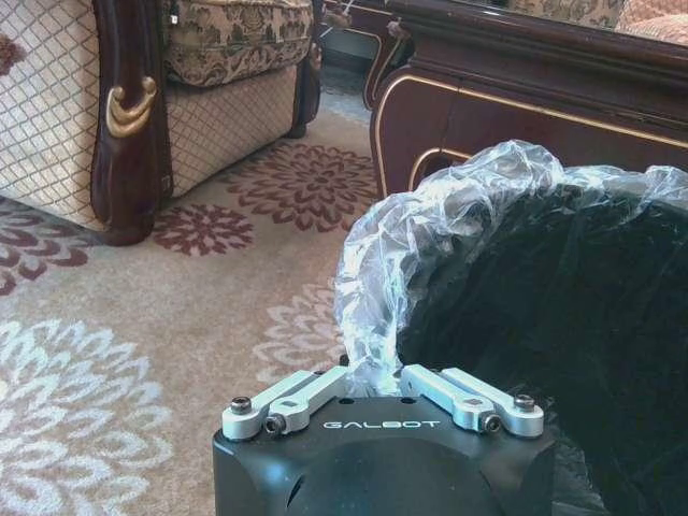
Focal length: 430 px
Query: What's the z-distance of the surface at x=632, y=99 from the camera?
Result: 549 mm
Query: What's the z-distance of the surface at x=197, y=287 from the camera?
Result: 790 mm
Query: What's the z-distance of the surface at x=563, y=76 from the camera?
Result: 560 mm
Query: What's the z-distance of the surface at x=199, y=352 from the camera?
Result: 666 mm
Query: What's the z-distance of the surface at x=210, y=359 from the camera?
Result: 658 mm
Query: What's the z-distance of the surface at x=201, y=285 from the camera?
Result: 795 mm
